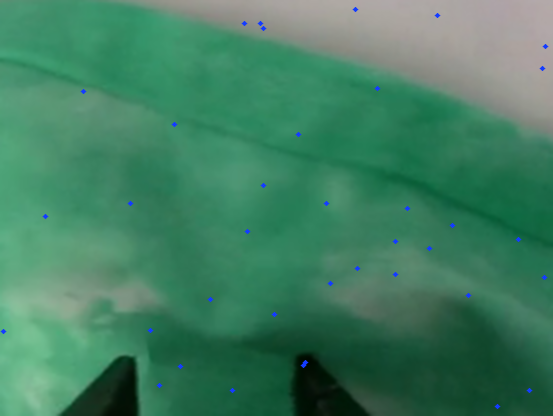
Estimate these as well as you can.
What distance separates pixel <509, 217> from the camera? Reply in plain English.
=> From the lens, pixel <509, 217> is about 14.5 centimetres away.
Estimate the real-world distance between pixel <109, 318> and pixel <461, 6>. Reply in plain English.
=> The distance of pixel <109, 318> from pixel <461, 6> is about 8.9 centimetres.
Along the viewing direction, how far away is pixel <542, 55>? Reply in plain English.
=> In this image, the depth of pixel <542, 55> is roughly 14.9 centimetres.
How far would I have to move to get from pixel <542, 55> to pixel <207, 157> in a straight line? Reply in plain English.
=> Between pixel <542, 55> and pixel <207, 157>, the distance is 6.6 centimetres.
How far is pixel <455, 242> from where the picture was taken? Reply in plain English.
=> The z-distance from the camera to pixel <455, 242> is 14.3 centimetres.
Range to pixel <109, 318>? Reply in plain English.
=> Pixel <109, 318> lies at roughly 13.9 centimetres from the camera.
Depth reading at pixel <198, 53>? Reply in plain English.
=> The photo places pixel <198, 53> at a depth of 14.9 centimetres.
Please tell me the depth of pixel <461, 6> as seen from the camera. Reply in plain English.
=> In camera coordinates, pixel <461, 6> has a depth of 15.1 centimetres.
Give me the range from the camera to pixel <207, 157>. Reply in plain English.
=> The estimated depth of pixel <207, 157> from the camera is 14.6 centimetres.
